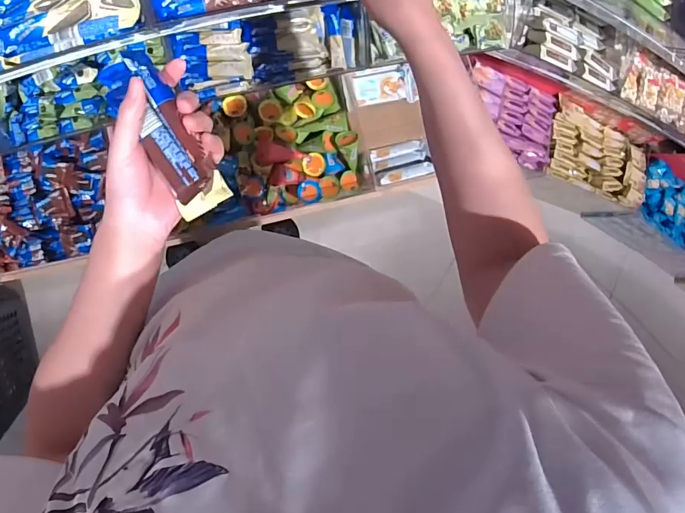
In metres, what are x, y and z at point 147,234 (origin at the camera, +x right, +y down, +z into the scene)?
(-0.151, -0.016, 0.339)

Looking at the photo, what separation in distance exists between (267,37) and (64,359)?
0.548 metres

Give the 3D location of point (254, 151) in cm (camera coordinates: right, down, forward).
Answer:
(-17.4, -20.8, 89.4)

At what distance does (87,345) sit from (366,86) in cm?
77.9

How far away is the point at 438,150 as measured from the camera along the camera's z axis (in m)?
0.386

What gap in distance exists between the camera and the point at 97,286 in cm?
33.1

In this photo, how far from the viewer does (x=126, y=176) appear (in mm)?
318

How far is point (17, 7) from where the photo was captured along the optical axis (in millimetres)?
292

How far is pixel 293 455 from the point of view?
19.1 centimetres

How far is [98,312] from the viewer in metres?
0.329

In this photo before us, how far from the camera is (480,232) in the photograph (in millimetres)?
368

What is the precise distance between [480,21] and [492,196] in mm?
519

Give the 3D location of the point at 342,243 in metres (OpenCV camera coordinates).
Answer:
(0.000, -0.040, 1.431)

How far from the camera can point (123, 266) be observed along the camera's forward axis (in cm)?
33.3

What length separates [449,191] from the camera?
38.6 centimetres
